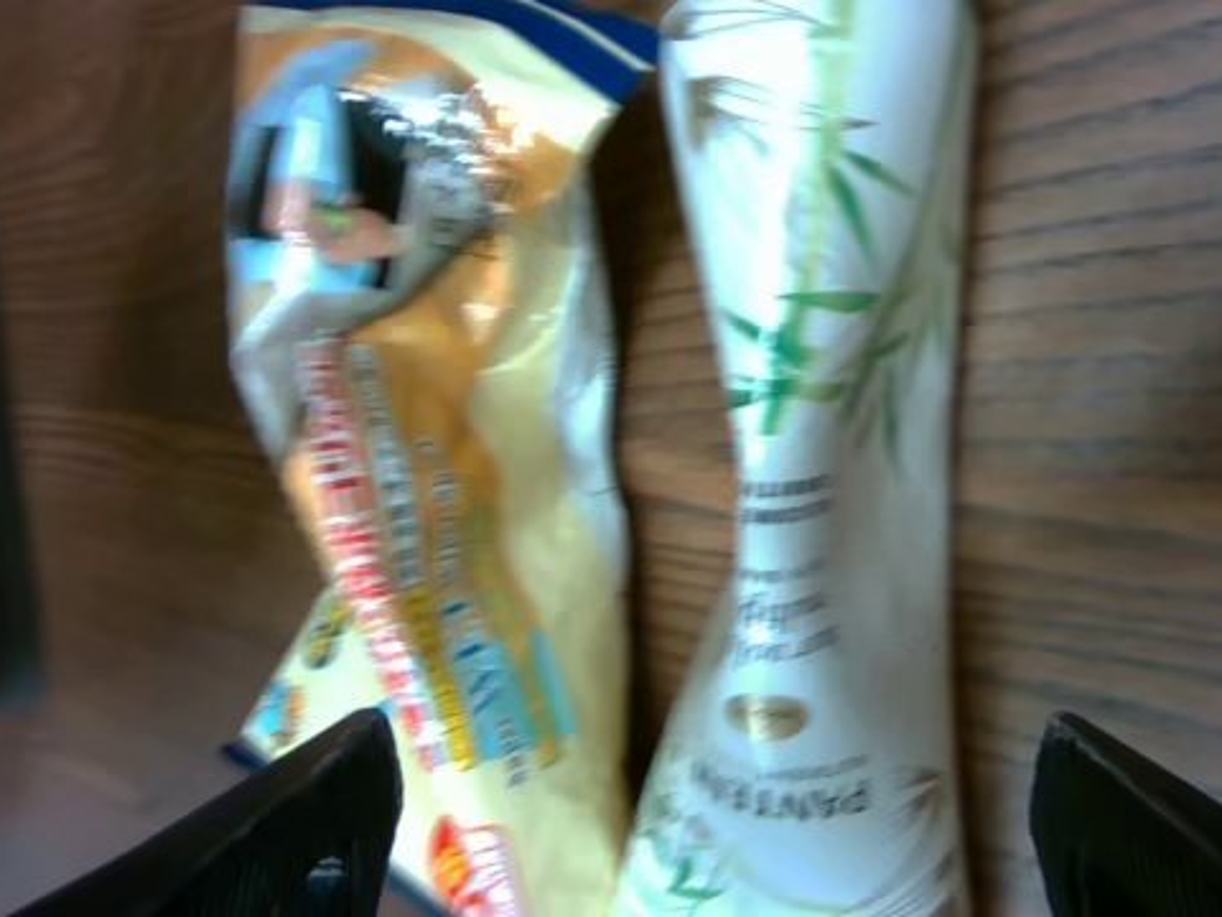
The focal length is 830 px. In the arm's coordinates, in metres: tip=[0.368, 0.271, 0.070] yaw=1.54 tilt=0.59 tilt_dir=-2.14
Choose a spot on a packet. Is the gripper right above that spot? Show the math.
Packet: pixel (421, 309)
Spot straight below the gripper: (807, 676)
Offset right in the image ≈ -0.068 m
Offset up in the image ≈ 0.052 m
Image right, in the arm's axes = (cos(yaw), sin(yaw)) = (cos(1.54), sin(1.54)) = (0.031, 1.000)
Image up, in the arm's axes = (-sin(yaw), cos(yaw)) = (-1.000, 0.031)
Move = offset right × image right + offset up × image up = -0.068 × (0.031, 1.000) + 0.052 × (-1.000, 0.031) = (-0.054, -0.066) m
New position = tip + move = (0.368, 0.271) + (-0.054, -0.066) = (0.314, 0.205) m
Length of the move = √((-0.054)² + (-0.066)²) = 0.085 m
Lined up (within 0.02 m)? 0.085 ≥ 0.02, so no
